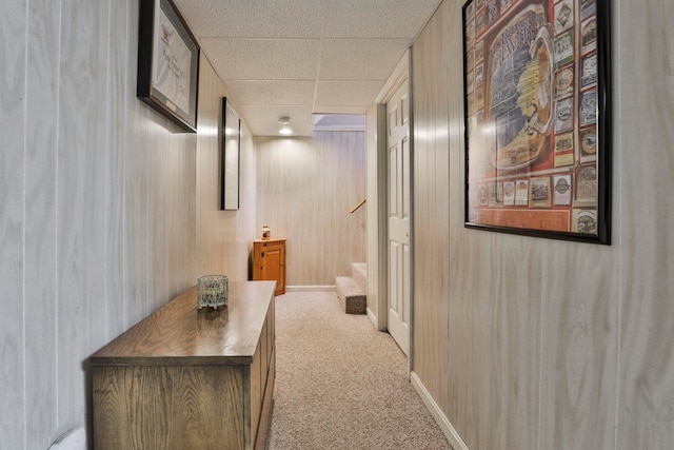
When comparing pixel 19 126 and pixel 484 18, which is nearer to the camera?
pixel 19 126

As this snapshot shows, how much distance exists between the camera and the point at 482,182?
4.58ft

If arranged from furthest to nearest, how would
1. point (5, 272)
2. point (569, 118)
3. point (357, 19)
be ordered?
point (357, 19) → point (569, 118) → point (5, 272)

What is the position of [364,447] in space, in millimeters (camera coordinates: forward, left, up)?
(1690, -134, -1068)

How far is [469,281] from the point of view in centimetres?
153

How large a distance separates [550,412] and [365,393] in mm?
1345

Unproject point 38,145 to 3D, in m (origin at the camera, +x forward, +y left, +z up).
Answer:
(0.87, 0.74, 0.20)

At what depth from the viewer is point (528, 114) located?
111 cm

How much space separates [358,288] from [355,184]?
1.63 metres

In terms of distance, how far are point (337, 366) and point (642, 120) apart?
91.1 inches

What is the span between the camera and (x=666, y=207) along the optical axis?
701 mm

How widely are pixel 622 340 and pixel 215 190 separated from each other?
247cm

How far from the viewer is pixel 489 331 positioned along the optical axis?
1362 millimetres

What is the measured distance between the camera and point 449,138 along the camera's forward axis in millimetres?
1733

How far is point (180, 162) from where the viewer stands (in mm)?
1898

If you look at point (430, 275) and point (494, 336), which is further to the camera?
point (430, 275)

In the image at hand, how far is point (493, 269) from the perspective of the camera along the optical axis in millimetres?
1334

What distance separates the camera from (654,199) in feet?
2.38

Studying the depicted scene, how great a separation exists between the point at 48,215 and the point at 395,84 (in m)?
2.49

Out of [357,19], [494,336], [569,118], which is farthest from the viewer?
[357,19]

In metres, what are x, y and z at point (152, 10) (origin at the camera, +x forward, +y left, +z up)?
(1.41, 0.74, 0.86)

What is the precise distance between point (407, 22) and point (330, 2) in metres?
0.47
